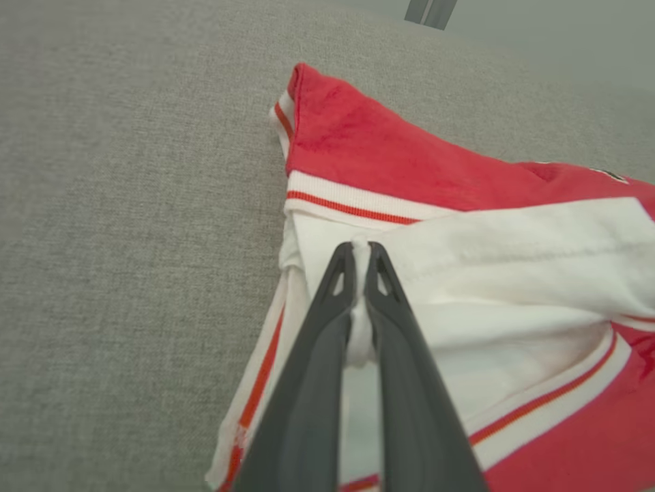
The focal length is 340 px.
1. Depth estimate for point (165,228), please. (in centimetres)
13.8 centimetres
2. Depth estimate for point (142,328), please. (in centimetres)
11.9 centimetres
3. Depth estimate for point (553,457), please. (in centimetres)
11.5 centimetres
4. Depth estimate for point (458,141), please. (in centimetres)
20.0 centimetres
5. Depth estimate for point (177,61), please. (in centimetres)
19.3 centimetres
